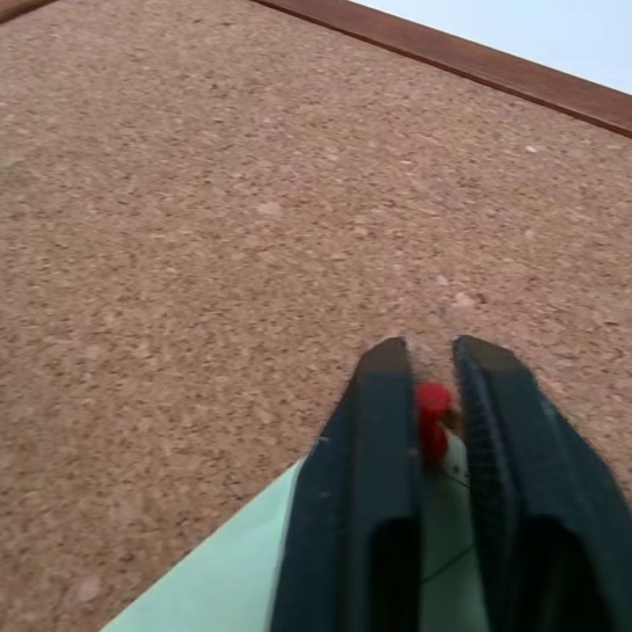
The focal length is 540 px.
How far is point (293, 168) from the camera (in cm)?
14.2
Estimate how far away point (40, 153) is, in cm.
14.5
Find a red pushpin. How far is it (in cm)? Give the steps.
Location: (433, 395)
Opposite edges: (433, 381), (433, 463)
Span in the image = 463 - 381 = 82 px
Real span ≈ 1.4 cm
Distance from the camera = focal length · real span / span in the image = 540 · 1.4 / 82 = 9.2 cm
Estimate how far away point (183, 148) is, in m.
0.147
